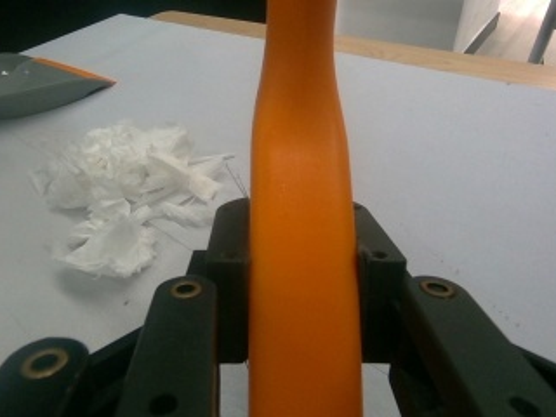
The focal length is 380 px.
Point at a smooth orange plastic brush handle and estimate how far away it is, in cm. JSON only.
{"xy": [304, 313], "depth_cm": 7.5}
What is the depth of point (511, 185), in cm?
23.9
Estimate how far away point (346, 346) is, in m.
0.073
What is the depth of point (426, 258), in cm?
20.6
